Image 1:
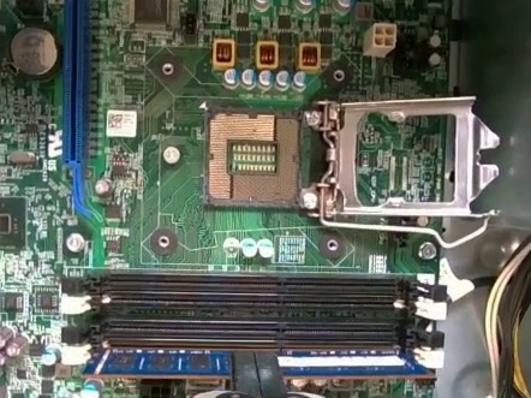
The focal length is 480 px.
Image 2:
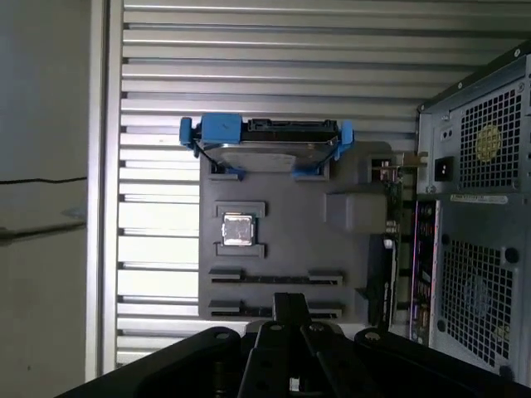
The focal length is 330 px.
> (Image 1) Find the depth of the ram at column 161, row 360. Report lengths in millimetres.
190 millimeters
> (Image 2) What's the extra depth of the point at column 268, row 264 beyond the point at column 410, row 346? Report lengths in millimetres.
267 millimeters
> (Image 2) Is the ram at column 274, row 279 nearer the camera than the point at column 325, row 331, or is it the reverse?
The point at column 325, row 331
